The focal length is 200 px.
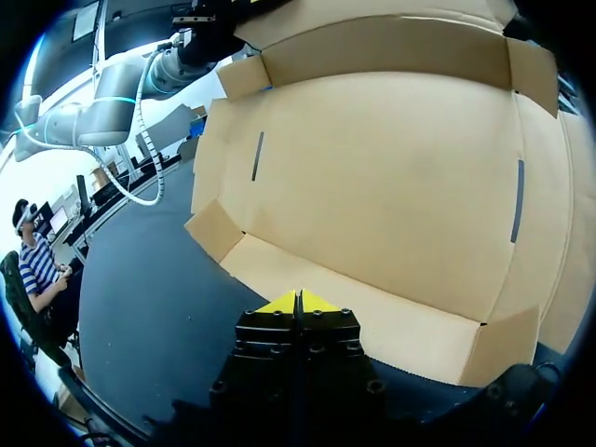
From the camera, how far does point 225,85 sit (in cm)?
13.3

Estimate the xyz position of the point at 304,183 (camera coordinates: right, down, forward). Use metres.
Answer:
(0.003, -0.029, 0.139)

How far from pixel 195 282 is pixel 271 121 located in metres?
0.148

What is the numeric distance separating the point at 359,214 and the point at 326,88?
0.097m

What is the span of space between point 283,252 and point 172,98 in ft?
11.348

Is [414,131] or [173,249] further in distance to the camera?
[173,249]

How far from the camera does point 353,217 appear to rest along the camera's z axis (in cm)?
11.9

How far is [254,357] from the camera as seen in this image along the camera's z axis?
62mm

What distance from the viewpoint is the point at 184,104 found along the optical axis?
234.2cm

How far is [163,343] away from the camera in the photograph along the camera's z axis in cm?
9.1

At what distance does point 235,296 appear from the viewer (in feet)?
0.394

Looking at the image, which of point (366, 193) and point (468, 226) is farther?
point (366, 193)

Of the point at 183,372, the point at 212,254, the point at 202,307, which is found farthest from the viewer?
the point at 212,254

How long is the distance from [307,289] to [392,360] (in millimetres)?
65

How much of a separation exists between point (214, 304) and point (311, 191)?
10.3 cm

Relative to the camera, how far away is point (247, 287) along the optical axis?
0.126 meters

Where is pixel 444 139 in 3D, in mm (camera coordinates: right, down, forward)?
(82, -48, 81)

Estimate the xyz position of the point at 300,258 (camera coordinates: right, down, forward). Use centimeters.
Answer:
(0.0, 2.5, 14.3)

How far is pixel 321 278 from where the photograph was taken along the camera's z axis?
0.123m

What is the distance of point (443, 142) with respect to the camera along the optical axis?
0.269 feet

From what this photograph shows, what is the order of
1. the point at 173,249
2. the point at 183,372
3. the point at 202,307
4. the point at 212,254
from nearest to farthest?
1. the point at 183,372
2. the point at 202,307
3. the point at 212,254
4. the point at 173,249

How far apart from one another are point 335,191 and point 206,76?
3738 mm

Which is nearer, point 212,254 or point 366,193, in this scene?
point 366,193
